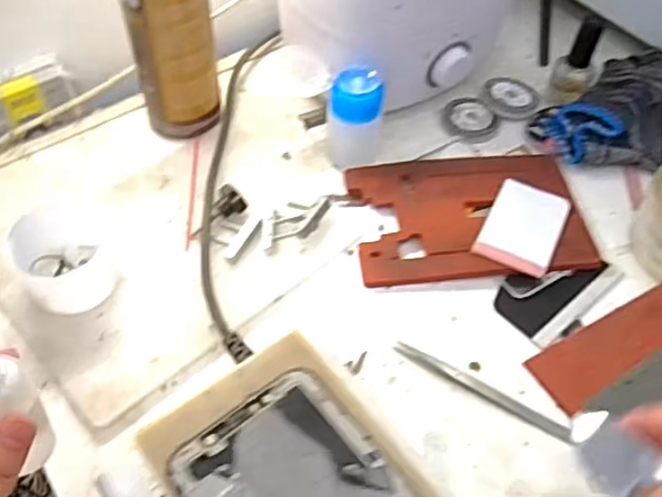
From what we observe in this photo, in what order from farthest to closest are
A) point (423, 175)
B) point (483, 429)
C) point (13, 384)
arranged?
point (423, 175)
point (483, 429)
point (13, 384)

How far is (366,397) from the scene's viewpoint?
416 mm

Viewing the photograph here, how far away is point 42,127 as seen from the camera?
53.7 cm

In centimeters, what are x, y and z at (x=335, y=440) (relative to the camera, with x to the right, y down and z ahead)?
(0.1, 7.2, 24.3)

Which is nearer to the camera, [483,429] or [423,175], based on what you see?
[483,429]

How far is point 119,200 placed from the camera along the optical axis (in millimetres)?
493

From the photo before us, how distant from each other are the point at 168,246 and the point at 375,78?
19.7 cm

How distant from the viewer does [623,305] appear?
0.46 meters

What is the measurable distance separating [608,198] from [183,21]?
35.0 centimetres

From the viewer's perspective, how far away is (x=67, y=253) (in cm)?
45.4

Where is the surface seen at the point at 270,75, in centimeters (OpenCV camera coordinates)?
(-5.8, -15.8, 59.4)

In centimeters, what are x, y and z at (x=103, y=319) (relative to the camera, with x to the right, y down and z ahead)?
(-15.7, 4.8, 43.3)

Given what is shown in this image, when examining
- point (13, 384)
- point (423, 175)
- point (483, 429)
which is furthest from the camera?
point (423, 175)

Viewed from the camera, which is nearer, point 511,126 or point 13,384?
point 13,384

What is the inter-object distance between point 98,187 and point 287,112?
0.17 metres

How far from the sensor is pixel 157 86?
1.625 feet

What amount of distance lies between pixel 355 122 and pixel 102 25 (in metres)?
0.23

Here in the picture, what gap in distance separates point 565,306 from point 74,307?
33.7 cm

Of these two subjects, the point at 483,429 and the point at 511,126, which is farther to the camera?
the point at 511,126

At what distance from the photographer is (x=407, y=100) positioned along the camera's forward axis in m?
0.54

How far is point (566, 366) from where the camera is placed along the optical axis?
43.4 centimetres

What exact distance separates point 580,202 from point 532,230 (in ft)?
0.23

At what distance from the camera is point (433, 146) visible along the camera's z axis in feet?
1.82
